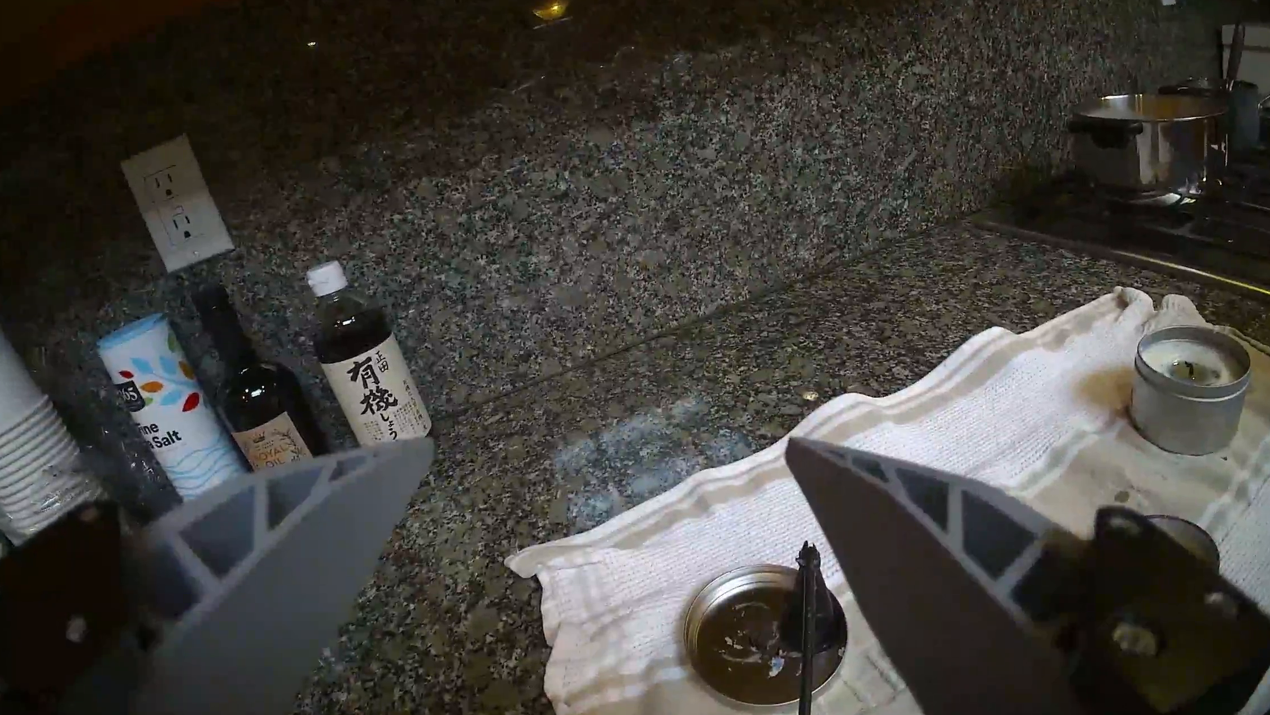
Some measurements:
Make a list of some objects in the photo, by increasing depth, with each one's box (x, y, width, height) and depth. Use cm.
1. round metal lid: [684, 565, 162, 144], 26.8 cm
2. dark glass bottle: [193, 284, 134, 186], 44.8 cm
3. soy sauce bottle: [307, 261, 124, 185], 45.2 cm
4. white electrical outlet: [121, 135, 113, 136], 45.7 cm

